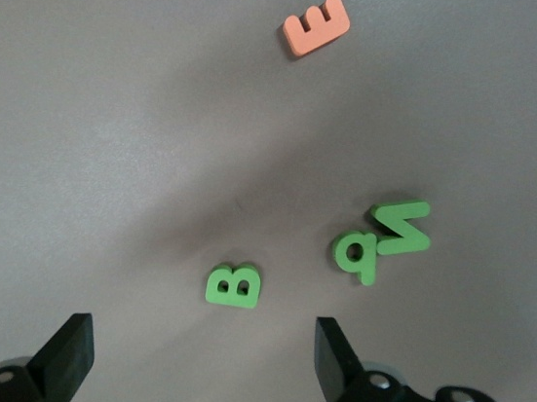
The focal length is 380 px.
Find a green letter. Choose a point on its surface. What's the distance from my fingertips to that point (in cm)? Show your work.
Where the fingertips would meet: at (204, 334), depth ~ 16.4 cm
Green letter: at (226, 289), depth ~ 22.9 cm
Ahead = object depth - fingertip depth = 22.9 - 16.4 = 6.5 cm
Right of the fingertips ~ 0.9 cm
Down from the fingertips ~ -0.3 cm
Distance = sqrt(ahead**2 + right**2 + down**2) = sqrt(6.5**2 + 0.9**2 + (-0.3)**2) = 6.6 cm
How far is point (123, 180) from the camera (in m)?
0.22
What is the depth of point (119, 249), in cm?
22.4
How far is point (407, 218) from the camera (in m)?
0.22
